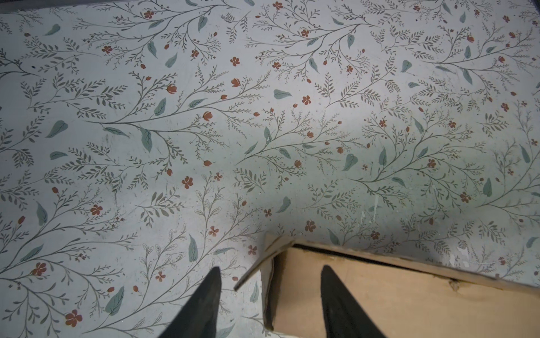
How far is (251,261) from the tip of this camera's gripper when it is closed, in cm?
19.6

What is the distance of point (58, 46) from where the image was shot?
0.311 m

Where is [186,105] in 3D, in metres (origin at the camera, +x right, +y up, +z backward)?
(-0.139, 0.098, -0.312)

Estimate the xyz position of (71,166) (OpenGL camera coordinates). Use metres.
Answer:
(-0.291, 0.004, -0.277)

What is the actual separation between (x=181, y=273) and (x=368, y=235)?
282 millimetres

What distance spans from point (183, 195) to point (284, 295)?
8.60 inches

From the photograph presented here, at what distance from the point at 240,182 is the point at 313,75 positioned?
0.225 metres

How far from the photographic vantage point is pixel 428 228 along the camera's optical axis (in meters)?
0.309

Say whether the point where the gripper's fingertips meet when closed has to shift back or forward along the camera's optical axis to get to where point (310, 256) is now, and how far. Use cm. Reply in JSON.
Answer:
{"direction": "forward", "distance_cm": 3.0}

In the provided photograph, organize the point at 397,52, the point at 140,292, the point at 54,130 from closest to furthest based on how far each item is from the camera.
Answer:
the point at 140,292 < the point at 54,130 < the point at 397,52

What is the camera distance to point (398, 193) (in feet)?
1.037

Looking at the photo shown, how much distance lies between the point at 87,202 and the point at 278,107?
0.316 m

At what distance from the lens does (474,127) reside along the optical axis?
0.356 meters

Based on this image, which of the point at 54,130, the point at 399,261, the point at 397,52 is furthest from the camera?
the point at 397,52

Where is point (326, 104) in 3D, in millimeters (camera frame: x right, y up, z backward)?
(100, 108, -337)

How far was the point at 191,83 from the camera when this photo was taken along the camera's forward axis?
0.321 m

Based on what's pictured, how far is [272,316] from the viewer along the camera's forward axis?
0.117m

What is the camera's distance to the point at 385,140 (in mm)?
334

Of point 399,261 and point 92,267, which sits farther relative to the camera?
point 92,267

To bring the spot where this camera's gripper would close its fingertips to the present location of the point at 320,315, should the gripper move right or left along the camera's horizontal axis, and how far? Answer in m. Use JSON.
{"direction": "right", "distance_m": 0.032}

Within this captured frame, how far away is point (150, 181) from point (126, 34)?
249mm

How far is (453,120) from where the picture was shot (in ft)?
1.165

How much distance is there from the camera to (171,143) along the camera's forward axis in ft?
0.976

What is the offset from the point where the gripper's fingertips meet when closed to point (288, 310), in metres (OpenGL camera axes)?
(0.012, -0.031, -0.023)

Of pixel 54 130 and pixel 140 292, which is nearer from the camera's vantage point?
pixel 140 292

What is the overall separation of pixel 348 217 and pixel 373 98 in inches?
8.24

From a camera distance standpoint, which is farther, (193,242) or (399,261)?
(193,242)
